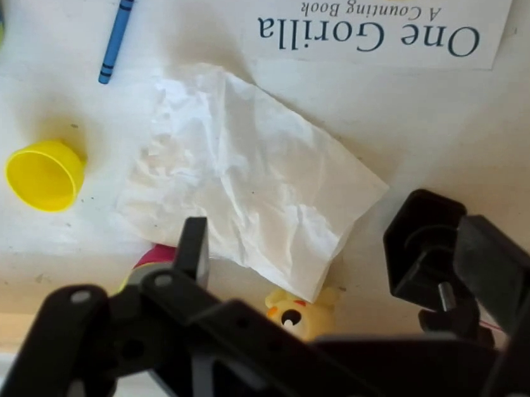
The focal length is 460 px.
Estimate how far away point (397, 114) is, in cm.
33.0
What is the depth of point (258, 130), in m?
0.348
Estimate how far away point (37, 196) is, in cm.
38.0
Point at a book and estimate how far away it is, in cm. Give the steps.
Pixel: (389, 3)
Edge pixels: (241, 5), (510, 5)
Apparent span = 510 - 241 = 269 px
Real span: about 15.9 cm
Distance = focal length * real span / apparent span = 460 * 15.9 / 269 = 27.2 cm
